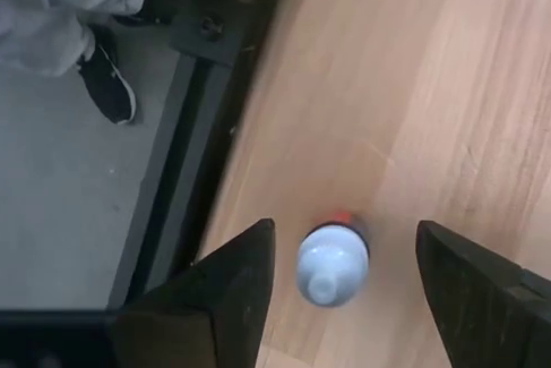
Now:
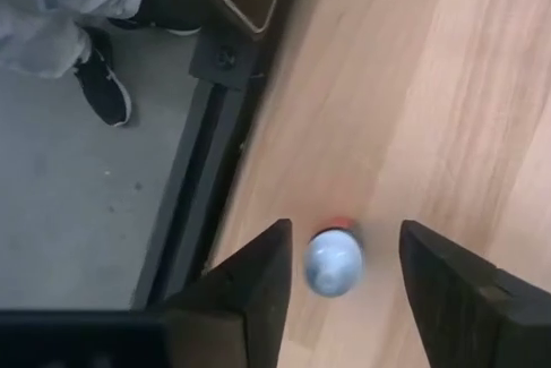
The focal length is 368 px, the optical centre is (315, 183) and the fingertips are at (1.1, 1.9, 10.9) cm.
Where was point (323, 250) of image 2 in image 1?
[318, 250]
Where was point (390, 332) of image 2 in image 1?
[400, 346]
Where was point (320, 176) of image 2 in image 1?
[321, 162]
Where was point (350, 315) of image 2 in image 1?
[353, 328]
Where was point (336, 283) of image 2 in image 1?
[334, 291]
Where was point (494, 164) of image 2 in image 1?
[525, 149]
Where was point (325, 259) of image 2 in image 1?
[320, 261]
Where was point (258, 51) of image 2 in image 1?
[248, 19]
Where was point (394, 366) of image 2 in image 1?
out of view
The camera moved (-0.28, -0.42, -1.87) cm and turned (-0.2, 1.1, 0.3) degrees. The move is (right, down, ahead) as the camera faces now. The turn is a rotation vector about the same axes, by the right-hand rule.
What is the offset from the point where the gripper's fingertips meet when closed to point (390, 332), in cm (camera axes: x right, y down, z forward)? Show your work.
Match in image 1: (400, 346)
Lens distortion: small
Without the rotation = (400, 346) rotated by (0.2, -1.1, -0.3) degrees = (393, 343)
Parallax in y = 343 - 332 = 11 px
Pixels from centre = 343 - 183 = 160 px
Depth = (focal length * move down - pixels from centre * move ahead) / parallax = (368 * (-0.42) - 160 * (-1.87)) / 11 = (-154.56 - (-299.2)) / 11 = 144.64 / 11 = 13.1 cm
Right of the camera = (x - centre x) * depth / focal length = (390 - 315) * 13.1 / 368 = 2.7 cm
Down from the camera = (y - centre y) * depth / focal length = (332 - 183) * 13.1 / 368 = 5.3 cm
Offset = (right, down, depth) - fingertips = (2.7, 5.3, 13.1) - (1.1, 1.9, 10.9) = (1.6, 3.4, 2.2) cm
Between the fingers? no
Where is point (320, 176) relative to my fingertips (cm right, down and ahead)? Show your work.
Match in image 1: (321, 162)
Lens distortion: small
Without the rotation = (321, 162) rotated by (0.2, -1.1, -0.3) degrees = (314, 161)
Parallax in y = 161 - 176 = -15 px
Pixels from centre = 161 - 183 = -22 px
Depth = (focal length * move down - pixels from centre * move ahead) / parallax = (368 * (-0.42) - (-22) * (-1.87)) / (-15) = (-154.56 - 41.14) / (-15) = -195.7 / (-15) = 13.0 cm
Right of the camera = (x - centre x) * depth / focal length = (320 - 315) * 13.0 / 368 = 0.2 cm
Down from the camera = (y - centre y) * depth / focal length = (176 - 183) * 13.0 / 368 = -0.2 cm
Offset = (right, down, depth) - fingertips = (0.2, -0.2, 13.0) - (1.1, 1.9, 10.9) = (-0.9, -2.1, 2.1) cm
Between the fingers? no
